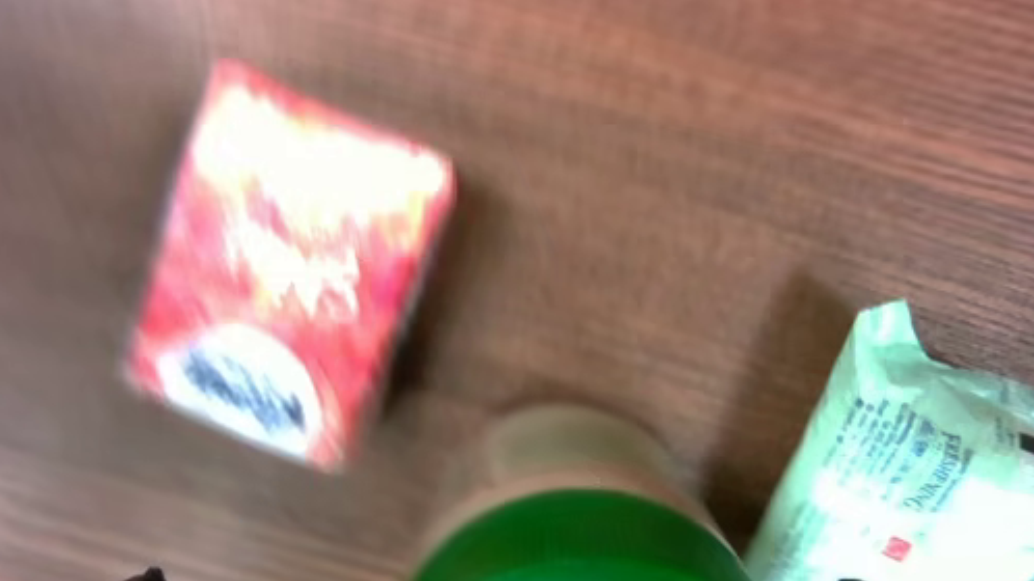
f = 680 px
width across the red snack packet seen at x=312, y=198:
5.5 cm
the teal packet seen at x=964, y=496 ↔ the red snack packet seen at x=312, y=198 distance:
15.0 cm
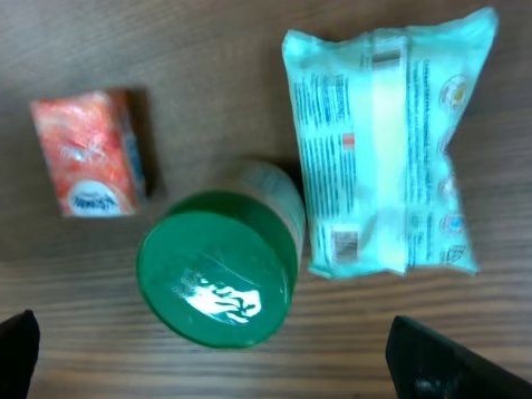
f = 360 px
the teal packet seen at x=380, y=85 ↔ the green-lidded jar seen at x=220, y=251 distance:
9.3 cm
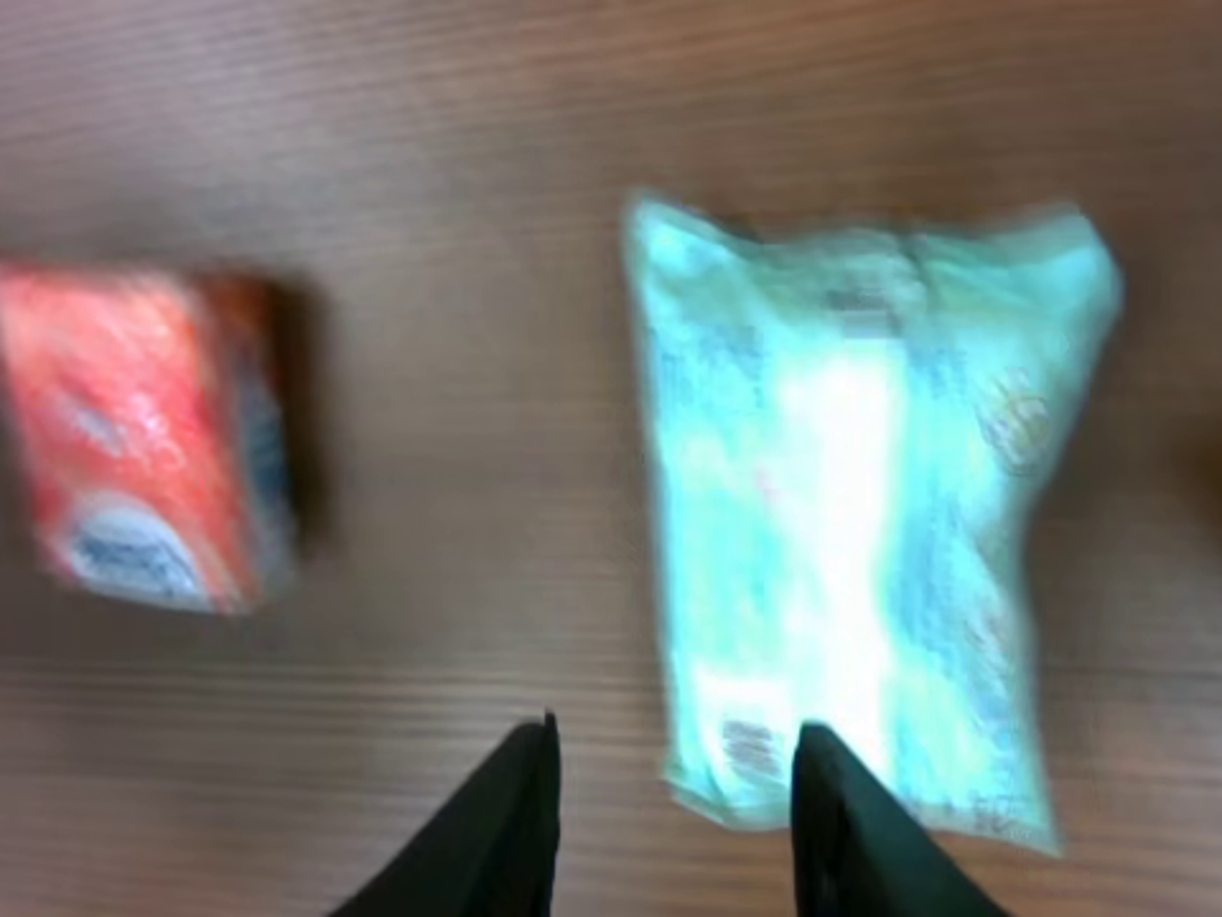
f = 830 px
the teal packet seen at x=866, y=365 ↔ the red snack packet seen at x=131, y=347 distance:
14.8 cm
